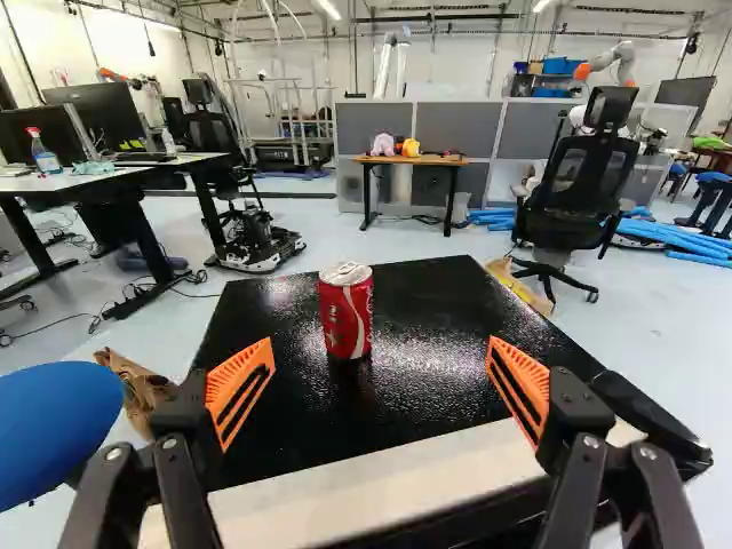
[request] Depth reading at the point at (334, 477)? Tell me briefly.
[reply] Looks like 0.22 metres.
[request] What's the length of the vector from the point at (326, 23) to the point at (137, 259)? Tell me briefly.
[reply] About 6.69 metres, straight-line.
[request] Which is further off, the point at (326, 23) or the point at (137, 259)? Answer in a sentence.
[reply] The point at (326, 23) is further away.
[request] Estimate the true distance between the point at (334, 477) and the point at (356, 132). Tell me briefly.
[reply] roughly 3.11 metres
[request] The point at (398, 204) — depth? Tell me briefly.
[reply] Roughly 3.21 metres.
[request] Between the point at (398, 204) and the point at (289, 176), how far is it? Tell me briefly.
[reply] Around 3.05 metres.
